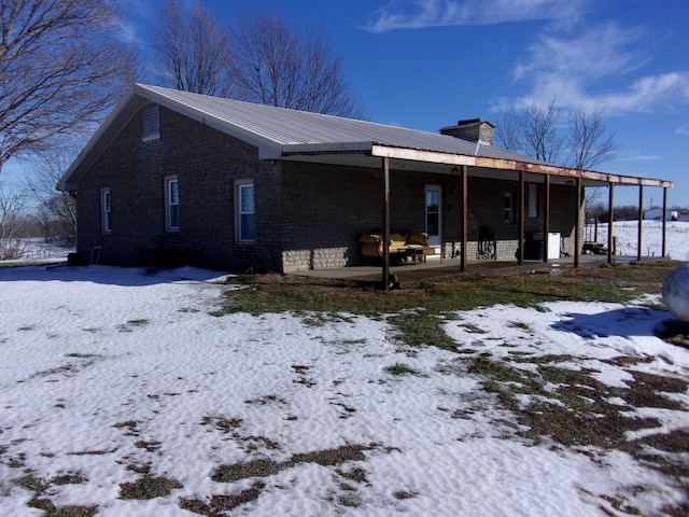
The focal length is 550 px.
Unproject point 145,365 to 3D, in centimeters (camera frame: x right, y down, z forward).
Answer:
(-206, 111, 570)

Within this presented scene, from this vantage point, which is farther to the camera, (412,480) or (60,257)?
(60,257)

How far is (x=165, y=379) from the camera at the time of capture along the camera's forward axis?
524 centimetres

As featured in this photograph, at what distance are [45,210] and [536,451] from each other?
145ft

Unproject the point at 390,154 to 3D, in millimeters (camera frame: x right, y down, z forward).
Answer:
(791, -1795, 9516)

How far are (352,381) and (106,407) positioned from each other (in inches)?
85.1

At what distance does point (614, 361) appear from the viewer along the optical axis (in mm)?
6207

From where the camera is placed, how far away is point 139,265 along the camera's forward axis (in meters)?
16.0

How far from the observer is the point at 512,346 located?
665 cm

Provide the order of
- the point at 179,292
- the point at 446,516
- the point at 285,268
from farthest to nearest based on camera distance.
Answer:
the point at 285,268 → the point at 179,292 → the point at 446,516

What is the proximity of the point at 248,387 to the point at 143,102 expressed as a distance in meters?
12.6

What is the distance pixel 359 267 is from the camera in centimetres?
1334

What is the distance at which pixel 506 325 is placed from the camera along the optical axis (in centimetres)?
761

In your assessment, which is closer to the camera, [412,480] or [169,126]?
[412,480]

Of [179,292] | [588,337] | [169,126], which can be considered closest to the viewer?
[588,337]

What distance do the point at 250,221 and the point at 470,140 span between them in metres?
13.1

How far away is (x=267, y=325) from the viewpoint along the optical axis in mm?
7496

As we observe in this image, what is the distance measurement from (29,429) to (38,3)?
21.9 metres

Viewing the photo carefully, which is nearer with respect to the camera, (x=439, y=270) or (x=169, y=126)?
(x=439, y=270)

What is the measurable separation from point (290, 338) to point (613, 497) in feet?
13.8

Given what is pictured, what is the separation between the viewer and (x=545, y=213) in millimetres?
14523

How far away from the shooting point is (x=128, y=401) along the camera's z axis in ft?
15.3

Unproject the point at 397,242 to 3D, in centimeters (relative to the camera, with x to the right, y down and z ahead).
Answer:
(138, -41, 1429)
